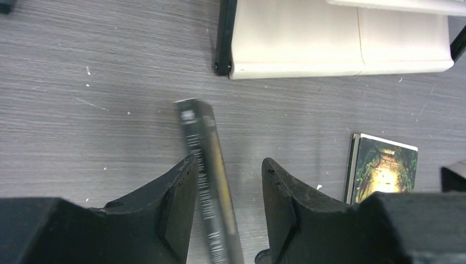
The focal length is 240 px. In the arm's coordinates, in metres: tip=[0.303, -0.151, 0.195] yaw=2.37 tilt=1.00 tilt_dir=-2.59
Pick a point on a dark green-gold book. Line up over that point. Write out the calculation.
Dark green-gold book: at (382, 158)
Where the gripper would land: (184, 157)
Error right in the picture ~ 0.340 m
Error up in the picture ~ -0.005 m
Picture right, in the arm's axes = (cos(yaw), sin(yaw)) = (cos(2.37), sin(2.37)) = (-0.717, 0.697)
Picture up, in the arm's axes = (-sin(yaw), cos(yaw)) = (-0.697, -0.717)
Move = error right * picture right + error up * picture up = 0.340 * (-0.717, 0.697) + (-0.005) * (-0.697, -0.717) = (-0.240, 0.241) m
New position = tip + move = (0.303, -0.151) + (-0.240, 0.241) = (0.063, 0.090) m
Length of the move = sqrt((-0.240)**2 + 0.241**2) = 0.340 m
Lined up before moving (within 0.02 m)? 0.340 >= 0.02, so no
